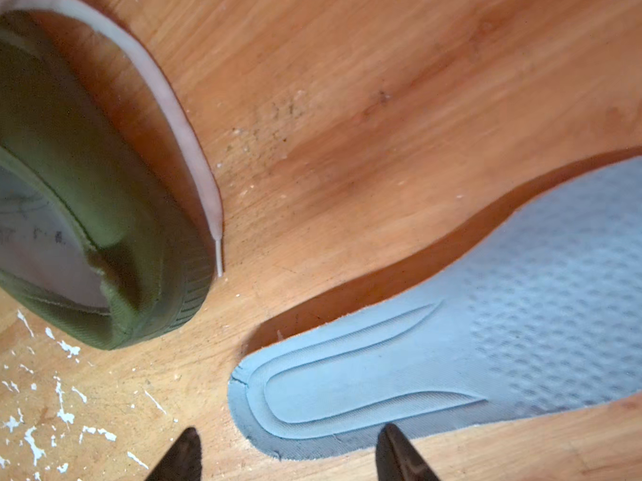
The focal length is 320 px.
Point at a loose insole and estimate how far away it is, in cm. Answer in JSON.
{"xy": [536, 304], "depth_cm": 13.8}
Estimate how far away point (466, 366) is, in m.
0.15
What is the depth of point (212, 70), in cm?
16.5
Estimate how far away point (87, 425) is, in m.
0.24
